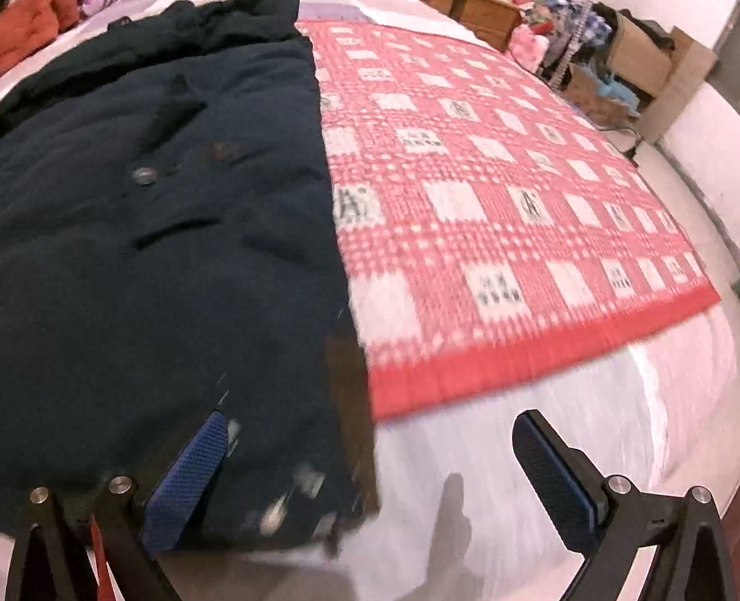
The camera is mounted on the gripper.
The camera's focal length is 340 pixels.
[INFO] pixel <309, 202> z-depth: 0.188 metres
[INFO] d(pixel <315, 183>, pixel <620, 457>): 0.274 metres
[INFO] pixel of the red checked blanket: <496, 225>
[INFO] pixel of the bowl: Bowl not found
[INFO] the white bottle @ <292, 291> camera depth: No white bottle in view
